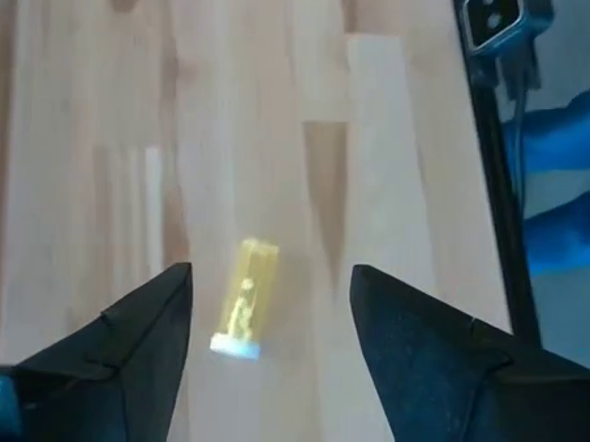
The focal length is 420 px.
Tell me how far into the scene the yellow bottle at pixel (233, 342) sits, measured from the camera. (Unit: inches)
approximately 9.6 inches
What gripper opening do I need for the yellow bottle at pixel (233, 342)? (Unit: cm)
approximately 2.4 centimetres
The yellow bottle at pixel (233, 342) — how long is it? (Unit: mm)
approximately 69 millimetres
